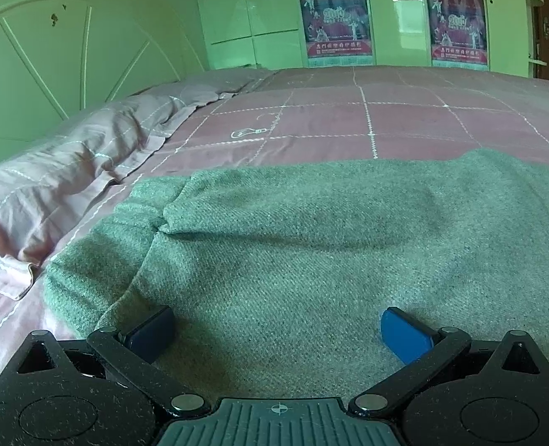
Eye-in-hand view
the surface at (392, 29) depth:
57.4 in
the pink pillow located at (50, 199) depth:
11.6 in
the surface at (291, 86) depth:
31.8 in
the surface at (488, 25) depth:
50.3 in
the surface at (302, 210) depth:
7.3 in
